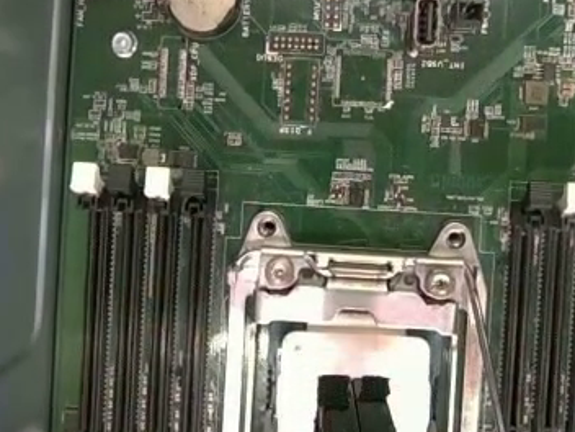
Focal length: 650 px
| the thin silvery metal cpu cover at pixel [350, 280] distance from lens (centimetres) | 19 |
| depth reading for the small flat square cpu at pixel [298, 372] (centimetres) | 19 |
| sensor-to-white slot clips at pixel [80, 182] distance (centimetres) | 18 |
